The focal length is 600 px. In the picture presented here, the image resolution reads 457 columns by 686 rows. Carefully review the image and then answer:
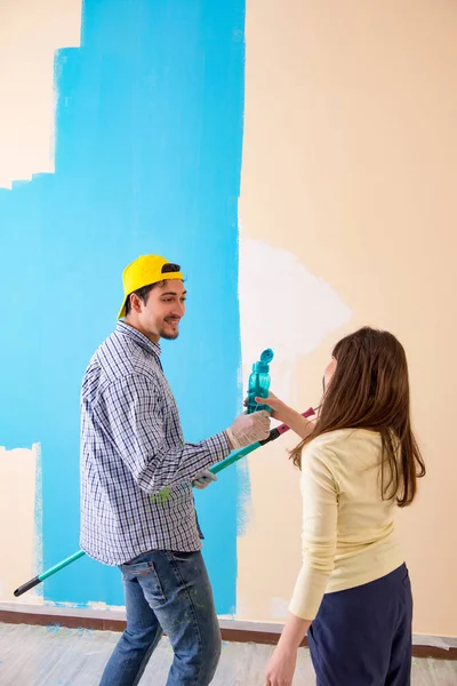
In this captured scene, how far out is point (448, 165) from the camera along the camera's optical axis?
2.10m

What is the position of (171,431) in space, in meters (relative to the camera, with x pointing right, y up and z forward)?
(-0.14, -0.22, 1.50)

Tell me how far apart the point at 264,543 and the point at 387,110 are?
163 centimetres

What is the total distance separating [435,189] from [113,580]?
1.88 metres

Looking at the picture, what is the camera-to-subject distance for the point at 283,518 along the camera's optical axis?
220 cm

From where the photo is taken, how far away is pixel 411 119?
2.11 metres

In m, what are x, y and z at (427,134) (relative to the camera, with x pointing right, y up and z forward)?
(0.70, 0.73, 2.10)

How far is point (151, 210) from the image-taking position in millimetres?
2268

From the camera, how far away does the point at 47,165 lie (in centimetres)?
232

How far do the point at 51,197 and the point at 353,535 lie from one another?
1.78m

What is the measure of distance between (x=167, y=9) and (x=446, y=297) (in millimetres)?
1479

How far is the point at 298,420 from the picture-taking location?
1625 mm

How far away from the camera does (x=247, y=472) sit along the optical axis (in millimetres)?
2223

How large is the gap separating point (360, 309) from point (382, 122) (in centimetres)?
66

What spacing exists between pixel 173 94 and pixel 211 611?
5.83 ft

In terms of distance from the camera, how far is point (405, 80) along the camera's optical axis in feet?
6.91

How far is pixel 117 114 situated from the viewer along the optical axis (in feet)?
7.48

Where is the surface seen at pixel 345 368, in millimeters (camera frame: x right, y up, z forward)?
(232, -51, 1187)
